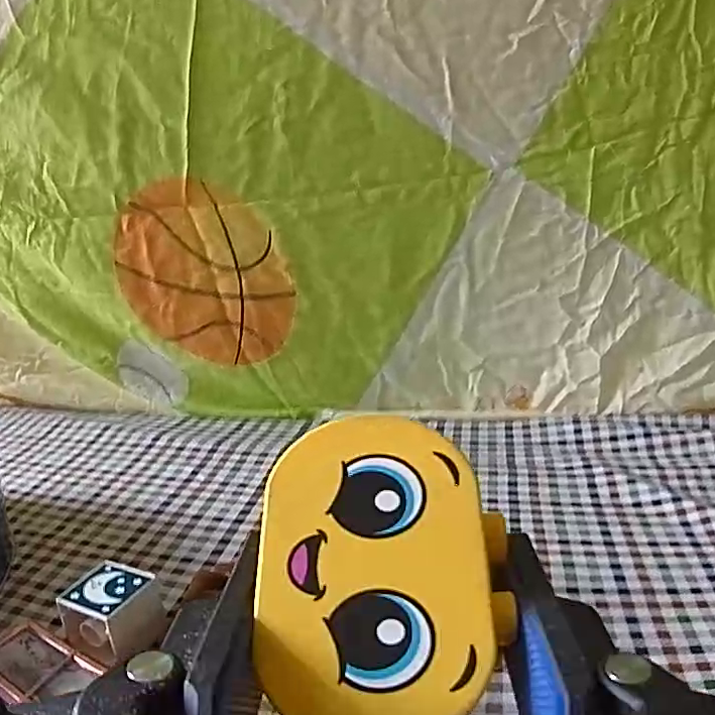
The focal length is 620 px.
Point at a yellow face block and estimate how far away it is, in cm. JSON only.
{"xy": [374, 625], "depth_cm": 9.0}
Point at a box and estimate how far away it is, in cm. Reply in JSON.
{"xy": [111, 611], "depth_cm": 22.5}
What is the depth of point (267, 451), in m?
0.466
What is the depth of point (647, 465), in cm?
41.8
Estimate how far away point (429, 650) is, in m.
0.087
